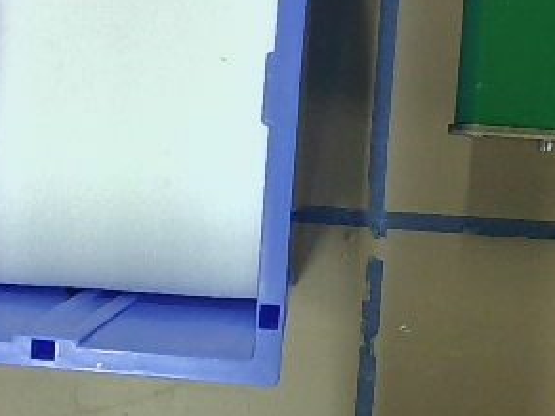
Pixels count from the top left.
[INFO] camera depth of the spot at <546, 222>: 49.4 centimetres.
[INFO] camera depth of the spot at <61, 79>: 47.3 centimetres.
[INFO] camera depth of the spot at <142, 315>: 43.7 centimetres.
[INFO] camera depth of the spot at <306, 186>: 50.1 centimetres.
